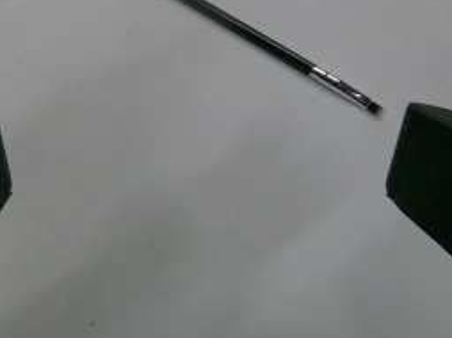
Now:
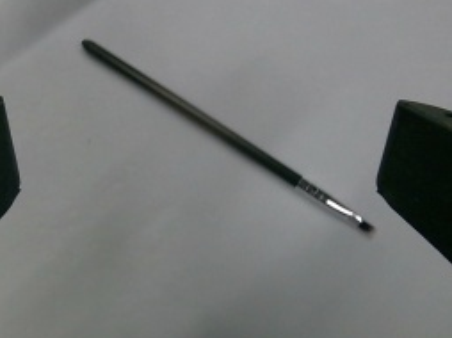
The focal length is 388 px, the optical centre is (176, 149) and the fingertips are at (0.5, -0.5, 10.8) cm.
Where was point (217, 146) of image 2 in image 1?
[250, 49]
